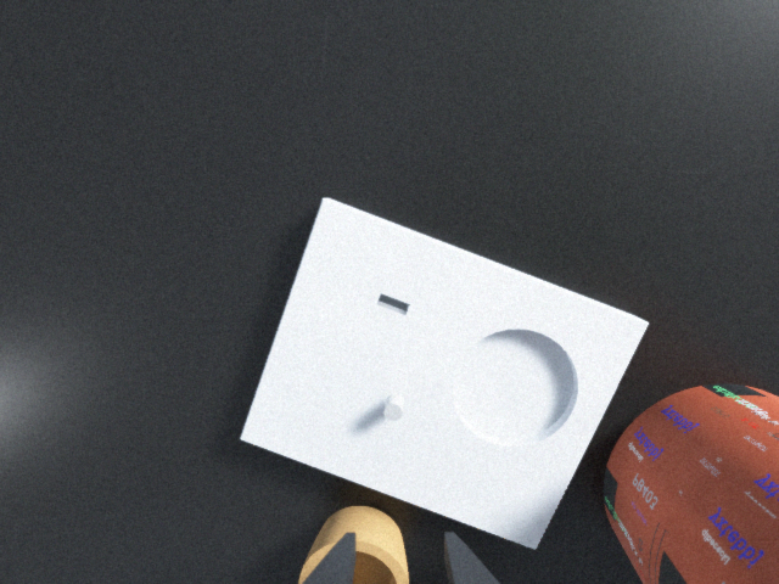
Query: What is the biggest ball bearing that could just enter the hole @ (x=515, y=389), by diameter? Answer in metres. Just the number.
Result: 0.05
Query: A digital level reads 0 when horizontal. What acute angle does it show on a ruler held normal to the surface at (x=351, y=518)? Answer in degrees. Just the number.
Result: 8
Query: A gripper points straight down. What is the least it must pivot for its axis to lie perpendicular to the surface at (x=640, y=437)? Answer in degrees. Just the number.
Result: 88
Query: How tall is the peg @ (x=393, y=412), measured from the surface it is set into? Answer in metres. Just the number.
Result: 0.01
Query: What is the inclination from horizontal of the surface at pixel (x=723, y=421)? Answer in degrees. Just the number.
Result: 88
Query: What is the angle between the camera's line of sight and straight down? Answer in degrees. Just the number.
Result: 10
